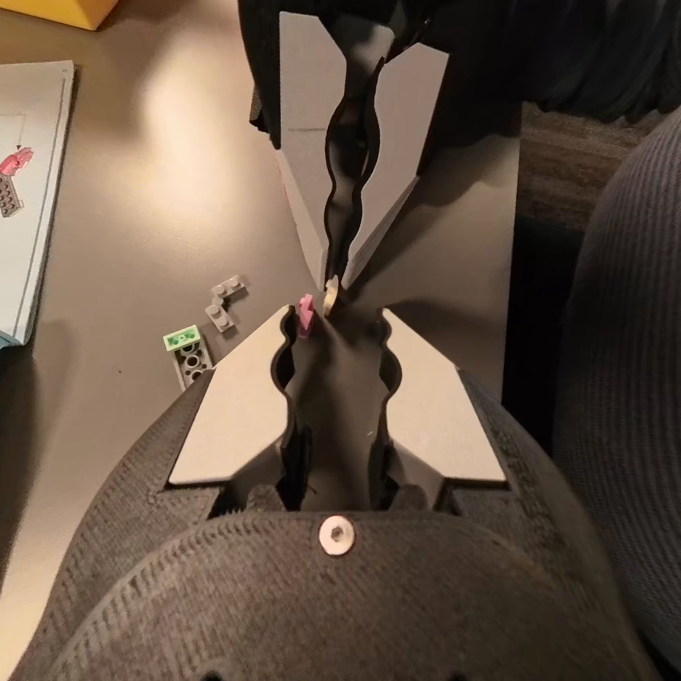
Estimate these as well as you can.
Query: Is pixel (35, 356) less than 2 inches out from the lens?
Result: no
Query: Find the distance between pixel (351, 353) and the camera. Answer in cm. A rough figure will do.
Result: 15 centimetres
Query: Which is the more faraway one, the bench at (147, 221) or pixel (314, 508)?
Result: the bench at (147, 221)
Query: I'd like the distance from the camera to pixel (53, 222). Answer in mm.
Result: 162 millimetres
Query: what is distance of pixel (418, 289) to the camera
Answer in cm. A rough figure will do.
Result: 16 centimetres
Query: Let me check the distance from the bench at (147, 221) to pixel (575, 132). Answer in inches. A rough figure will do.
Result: 66 inches
